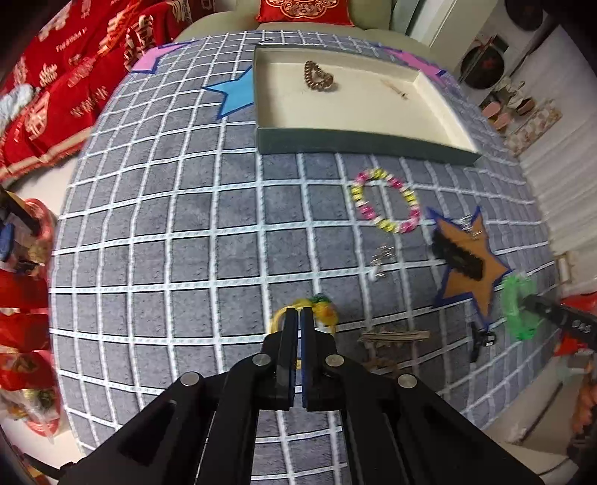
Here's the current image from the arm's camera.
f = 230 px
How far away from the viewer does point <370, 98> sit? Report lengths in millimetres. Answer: 254 millimetres
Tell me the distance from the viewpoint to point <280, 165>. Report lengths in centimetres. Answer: 20.3 centimetres
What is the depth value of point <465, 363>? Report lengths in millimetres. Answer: 172 millimetres
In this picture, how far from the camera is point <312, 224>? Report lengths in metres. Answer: 0.188 metres
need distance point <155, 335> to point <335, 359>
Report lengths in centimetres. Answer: 14.9 centimetres
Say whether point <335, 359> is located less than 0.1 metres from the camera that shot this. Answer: Yes
